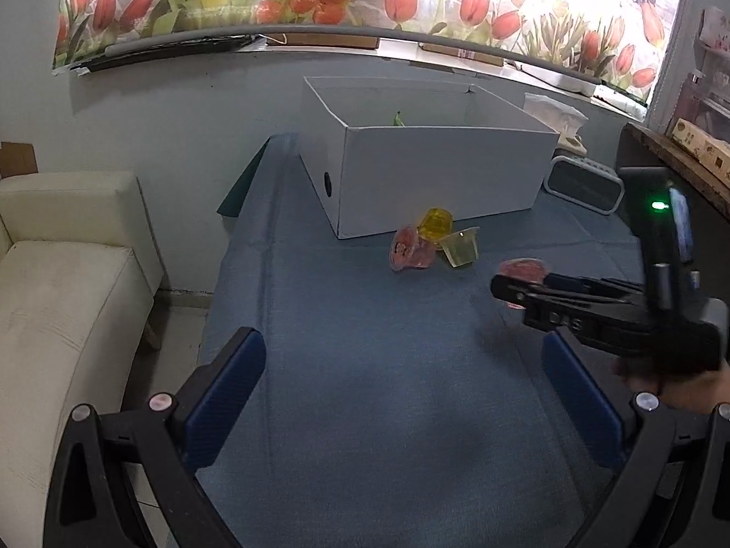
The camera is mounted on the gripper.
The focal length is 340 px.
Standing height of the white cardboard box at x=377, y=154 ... 0.119 m
